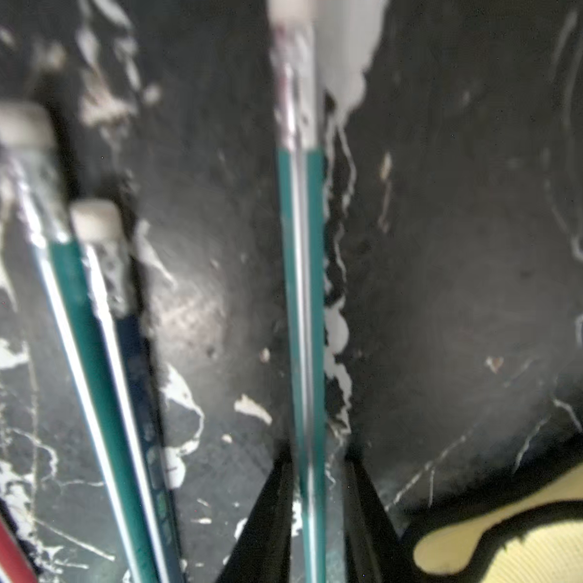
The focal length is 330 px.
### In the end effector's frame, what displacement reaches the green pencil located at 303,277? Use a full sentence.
The green pencil located at 303,277 is 0.4 cm to the left, 6.4 cm up and 0.7 cm back.

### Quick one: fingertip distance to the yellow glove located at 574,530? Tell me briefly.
6.6 cm away.

